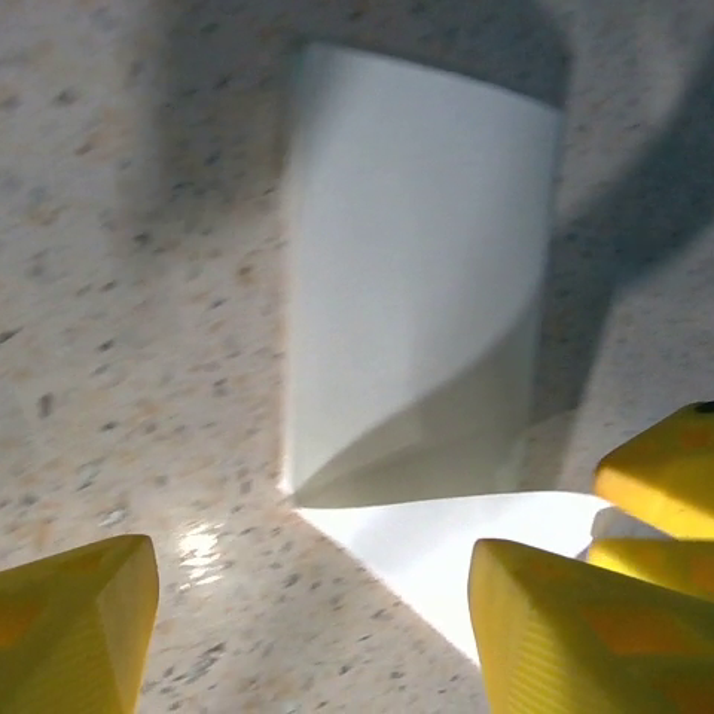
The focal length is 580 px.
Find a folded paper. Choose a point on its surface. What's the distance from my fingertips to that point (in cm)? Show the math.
Where the fingertips would meet: pixel (311, 569), depth: about 9.3 cm
Folded paper: pixel (417, 283), depth: about 15.4 cm
Ahead = object depth - fingertip depth = 15.4 - 9.3 = 6.1 cm
Right of the fingertips: about 2.9 cm
Down from the fingertips: about -5.4 cm
Total distance = sqrt(ahead^2 + right^2 + down^2) = sqrt(6.1^2 + 2.9^2 + (-5.4)^2) = 8.6 cm
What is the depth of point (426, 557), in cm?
17.6
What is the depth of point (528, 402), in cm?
19.4
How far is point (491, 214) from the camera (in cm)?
16.6
